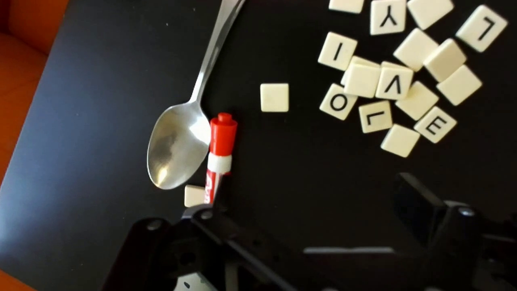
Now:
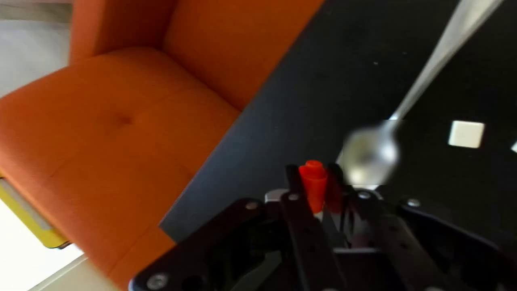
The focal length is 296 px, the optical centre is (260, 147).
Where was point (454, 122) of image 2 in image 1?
[261, 85]
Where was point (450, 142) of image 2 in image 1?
[262, 108]
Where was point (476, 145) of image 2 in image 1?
[286, 108]
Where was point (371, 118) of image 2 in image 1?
[178, 91]
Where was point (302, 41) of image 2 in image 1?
[76, 2]
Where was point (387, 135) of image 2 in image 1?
[194, 108]
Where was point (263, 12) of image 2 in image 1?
out of view
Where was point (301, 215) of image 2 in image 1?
on the gripper
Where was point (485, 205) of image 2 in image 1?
[308, 171]
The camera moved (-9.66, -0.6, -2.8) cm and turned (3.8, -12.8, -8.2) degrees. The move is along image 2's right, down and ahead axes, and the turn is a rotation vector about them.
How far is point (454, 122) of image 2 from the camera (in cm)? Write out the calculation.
Match in image 1: (261, 85)
Lens distortion: small
Corrected for the turn = (261, 85) rotated by (-3.8, 12.8, 8.2) degrees = (335, 109)
Parallax in x = 335 − 454 = -119 px
Pixels from centre = 335 − 260 = 75 px
Depth = (focal length × move right − pixels from centre × move ahead) ÷ parallax = (296 × (-9.66) − 75 × (-2.8)) ÷ (-119) = (-2859.36 − (-210)) ÷ (-119) = -2649.36 ÷ (-119) = 22.3 cm
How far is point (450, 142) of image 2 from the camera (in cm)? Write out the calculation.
Match in image 1: (262, 108)
Lens distortion: small
Corrected for the turn = (262, 108) rotated by (-3.8, 12.8, 8.2) degrees = (333, 133)
Parallax in x = 333 − 450 = -117 px
Pixels from centre = 333 − 260 = 73 px
Depth = (focal length × move right − pixels from centre × move ahead) ÷ parallax = (296 × (-9.66) − 73 × (-2.8)) ÷ (-117) = (-2859.36 − (-204.4)) ÷ (-117) = -2654.96 ÷ (-117) = 22.7 cm
